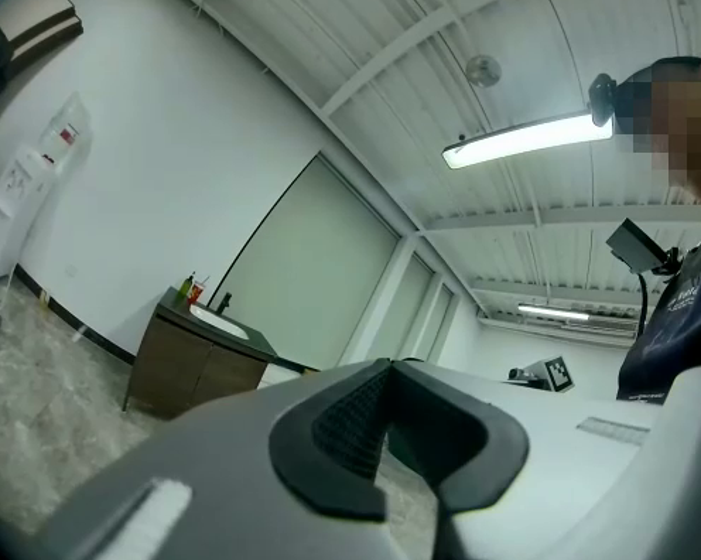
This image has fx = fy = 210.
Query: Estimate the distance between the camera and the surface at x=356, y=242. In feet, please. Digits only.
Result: 8.4
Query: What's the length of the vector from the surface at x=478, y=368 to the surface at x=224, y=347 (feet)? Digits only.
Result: 16.7
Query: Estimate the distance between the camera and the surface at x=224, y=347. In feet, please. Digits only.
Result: 4.1
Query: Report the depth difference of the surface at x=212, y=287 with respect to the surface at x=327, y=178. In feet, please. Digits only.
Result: -2.0
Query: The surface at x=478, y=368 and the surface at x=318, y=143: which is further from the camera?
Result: surface at x=478, y=368
